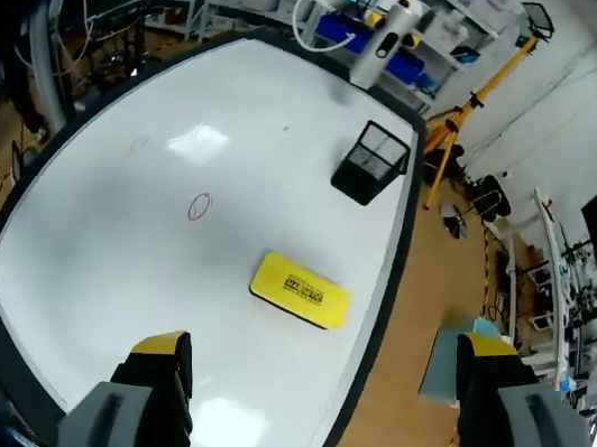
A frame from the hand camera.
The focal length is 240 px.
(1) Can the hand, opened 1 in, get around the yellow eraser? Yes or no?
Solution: no
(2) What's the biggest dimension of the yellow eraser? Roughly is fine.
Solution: 4 in
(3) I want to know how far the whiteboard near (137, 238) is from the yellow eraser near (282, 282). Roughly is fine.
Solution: 7 in
